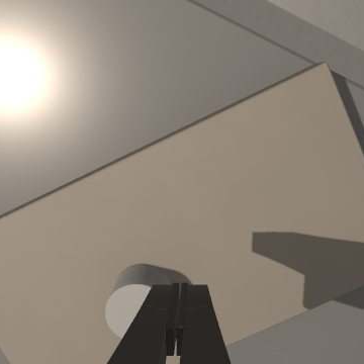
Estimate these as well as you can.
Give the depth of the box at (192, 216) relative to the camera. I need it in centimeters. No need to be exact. roughly 24 cm
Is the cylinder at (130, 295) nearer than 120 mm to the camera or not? no
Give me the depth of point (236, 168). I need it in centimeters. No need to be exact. roughly 23 cm
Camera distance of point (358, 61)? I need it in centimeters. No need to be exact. roughly 83 cm
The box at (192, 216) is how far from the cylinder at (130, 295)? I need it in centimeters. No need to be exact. roughly 5 cm
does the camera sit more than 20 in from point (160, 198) no
